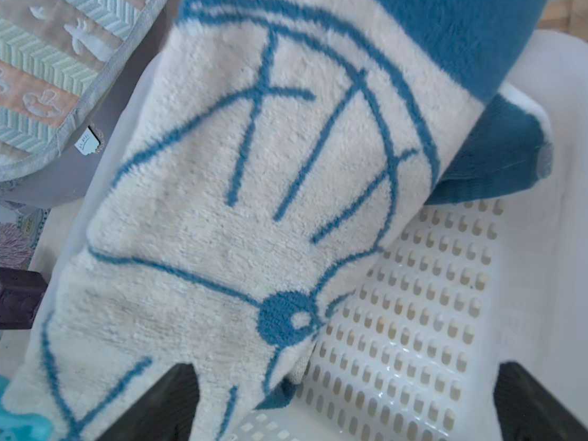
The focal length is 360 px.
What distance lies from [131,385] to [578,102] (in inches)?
8.63

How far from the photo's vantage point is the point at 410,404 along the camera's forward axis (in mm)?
233

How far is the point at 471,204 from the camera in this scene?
0.234m

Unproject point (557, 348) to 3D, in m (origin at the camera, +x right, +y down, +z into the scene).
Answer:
(0.088, 0.040, 0.111)

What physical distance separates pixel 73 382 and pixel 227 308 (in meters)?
0.064

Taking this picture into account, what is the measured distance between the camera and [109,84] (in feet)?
1.103

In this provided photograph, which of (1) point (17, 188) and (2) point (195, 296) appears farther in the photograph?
(1) point (17, 188)

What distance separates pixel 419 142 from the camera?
0.146 meters

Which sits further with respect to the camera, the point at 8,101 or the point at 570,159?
the point at 8,101

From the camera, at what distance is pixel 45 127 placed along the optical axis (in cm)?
33.8

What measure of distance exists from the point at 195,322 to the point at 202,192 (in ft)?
0.191

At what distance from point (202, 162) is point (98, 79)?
0.811ft

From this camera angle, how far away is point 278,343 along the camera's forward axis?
188 millimetres

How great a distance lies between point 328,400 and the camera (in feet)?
0.882

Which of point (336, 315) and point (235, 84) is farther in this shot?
point (336, 315)

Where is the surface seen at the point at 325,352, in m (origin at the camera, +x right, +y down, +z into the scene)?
(0.026, 0.092, 0.279)

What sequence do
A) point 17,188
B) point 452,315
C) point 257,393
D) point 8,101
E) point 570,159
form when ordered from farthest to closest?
point 17,188 → point 8,101 → point 452,315 → point 257,393 → point 570,159

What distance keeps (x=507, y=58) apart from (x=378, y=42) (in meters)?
0.054

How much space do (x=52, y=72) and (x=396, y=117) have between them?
300 mm

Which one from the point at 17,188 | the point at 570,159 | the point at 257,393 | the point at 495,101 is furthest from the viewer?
the point at 17,188

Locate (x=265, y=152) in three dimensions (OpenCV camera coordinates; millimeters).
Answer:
(-11, -26, 143)

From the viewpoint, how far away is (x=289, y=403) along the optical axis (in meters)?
0.287

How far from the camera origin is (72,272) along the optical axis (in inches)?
6.07
